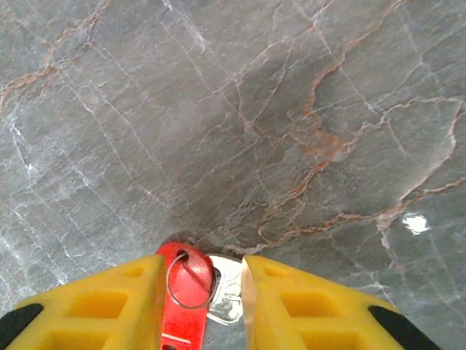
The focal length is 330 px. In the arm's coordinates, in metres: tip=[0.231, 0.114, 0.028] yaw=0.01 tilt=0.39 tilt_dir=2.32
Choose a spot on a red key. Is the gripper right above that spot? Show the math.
Red key: at (189, 268)
Going straight down, the gripper lands at: (217, 245)
Offset right in the image ≈ -0.008 m
Offset up in the image ≈ -0.007 m
Image right, in the arm's axes = (cos(yaw), sin(yaw)) = (cos(0.01), sin(0.01)) = (1.000, 0.010)
Image up, in the arm's axes = (-sin(yaw), cos(yaw)) = (-0.010, 1.000)
Move = offset right * image right + offset up * image up = -0.008 * (1.000, 0.010) + (-0.007) * (-0.010, 1.000) = (-0.008, -0.007) m
New position = tip + move = (0.231, 0.114) + (-0.008, -0.007) = (0.223, 0.107) m
Length of the move = sqrt((-0.008)^2 + (-0.007)^2) = 0.011 m
Lined up (within 0.02 m)? 0.011 < 0.02, so yes
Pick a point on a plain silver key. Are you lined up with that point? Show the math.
Plain silver key: at (225, 312)
Going straight down, the gripper lands at: (217, 245)
Offset right in the image ≈ 0.004 m
Offset up in the image ≈ -0.024 m
Image right, in the arm's axes = (cos(yaw), sin(yaw)) = (cos(0.01), sin(0.01)) = (1.000, 0.010)
Image up, in the arm's axes = (-sin(yaw), cos(yaw)) = (-0.010, 1.000)
Move = offset right * image right + offset up * image up = 0.004 * (1.000, 0.010) + (-0.024) * (-0.010, 1.000) = (0.004, -0.024) m
New position = tip + move = (0.231, 0.114) + (0.004, -0.024) = (0.235, 0.090) m
Length of the move = sqrt(0.004^2 + (-0.024)^2) = 0.024 m
Lined up (within 0.02 m)? 0.024 >= 0.02, so no
